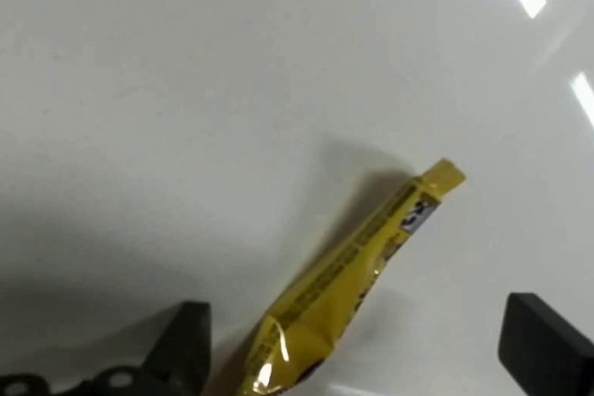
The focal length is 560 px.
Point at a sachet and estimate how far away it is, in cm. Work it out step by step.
Position in the image: (337, 295)
Edges: (318, 260), (361, 302)
Apparent size = √((361 − 318)² + (302 − 260)²) = 60 px
True size ≈ 1.8 cm
Distance from the camera = focal length × true size ÷ apparent size = 560 × 1.8 ÷ 60 = 16.8 cm
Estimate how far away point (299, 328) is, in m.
0.167
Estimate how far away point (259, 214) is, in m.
0.146
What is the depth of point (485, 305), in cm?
23.0
